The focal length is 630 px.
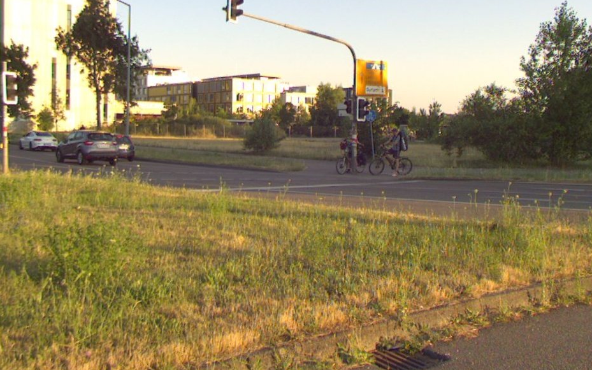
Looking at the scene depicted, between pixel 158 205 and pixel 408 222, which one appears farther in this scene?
pixel 158 205

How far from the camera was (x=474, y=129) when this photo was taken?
31384 mm

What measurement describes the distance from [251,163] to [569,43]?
16.0 metres

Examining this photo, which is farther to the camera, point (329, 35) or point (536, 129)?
point (536, 129)

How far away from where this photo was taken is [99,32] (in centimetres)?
4217

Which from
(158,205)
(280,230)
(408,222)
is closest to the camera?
(280,230)

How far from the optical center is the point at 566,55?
3029cm

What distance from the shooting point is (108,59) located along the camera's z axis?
4327 cm

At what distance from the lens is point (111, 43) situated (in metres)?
43.5

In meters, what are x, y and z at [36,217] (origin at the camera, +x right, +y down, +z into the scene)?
(-3.61, 0.43, 8.76)

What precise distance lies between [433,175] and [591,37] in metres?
12.8

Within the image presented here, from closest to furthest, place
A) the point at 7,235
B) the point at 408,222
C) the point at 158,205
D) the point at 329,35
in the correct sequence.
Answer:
the point at 7,235, the point at 408,222, the point at 158,205, the point at 329,35

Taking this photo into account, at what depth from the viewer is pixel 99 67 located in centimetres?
4474

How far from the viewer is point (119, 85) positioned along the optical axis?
45372mm

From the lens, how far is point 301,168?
28748mm

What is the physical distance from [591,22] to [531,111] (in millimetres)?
4926

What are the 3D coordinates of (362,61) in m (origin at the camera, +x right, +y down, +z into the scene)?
(2.72, -4.93, 25.97)

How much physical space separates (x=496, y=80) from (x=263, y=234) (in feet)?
87.2

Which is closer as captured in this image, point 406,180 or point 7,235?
point 7,235

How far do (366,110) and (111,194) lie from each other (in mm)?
21588

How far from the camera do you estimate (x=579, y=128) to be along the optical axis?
103 feet

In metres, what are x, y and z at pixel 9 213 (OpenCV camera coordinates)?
(-4.22, 0.40, 9.27)

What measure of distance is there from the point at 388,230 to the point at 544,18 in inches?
1069
